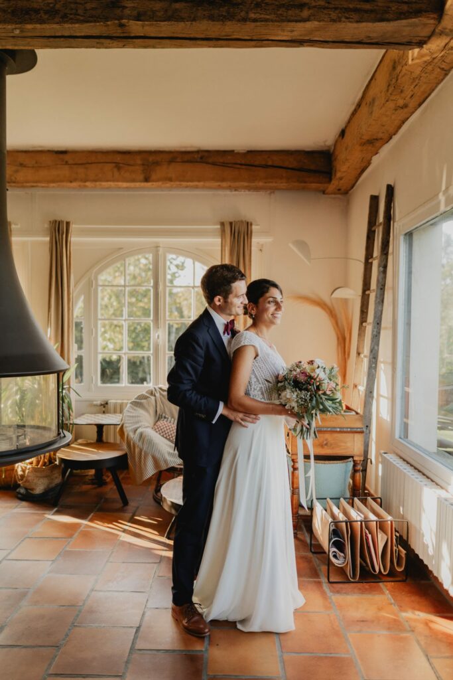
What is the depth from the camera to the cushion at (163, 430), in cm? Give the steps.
Edge pixels: (162, 415), (174, 444)
True size across the view ≈ 29.5 cm
Size in the image = √((174 - 162)² + (444 - 415)²) = 31 px
Focal length ≈ 510 px
Depth = focal length × true size / size in the image = 510 × 29.5 / 31 = 485.3 cm
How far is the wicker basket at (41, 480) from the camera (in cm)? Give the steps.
Edge pixels: (17, 474), (61, 474)
True size across the view ≈ 38.4 cm
Size in the image = 61 - 17 = 44 px
Depth = focal length × true size / size in the image = 510 × 38.4 / 44 = 445.1 cm
